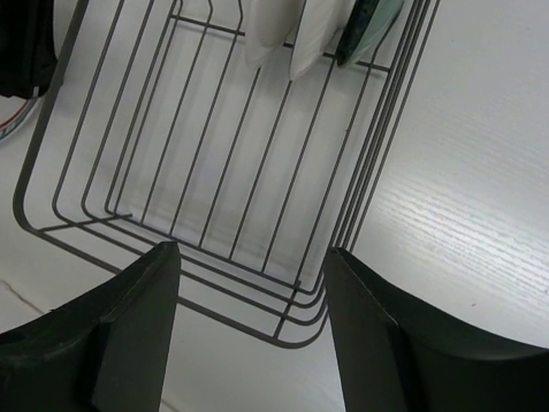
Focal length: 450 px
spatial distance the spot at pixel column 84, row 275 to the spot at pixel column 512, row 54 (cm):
43
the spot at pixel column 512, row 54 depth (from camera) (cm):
36
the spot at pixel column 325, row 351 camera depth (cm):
38
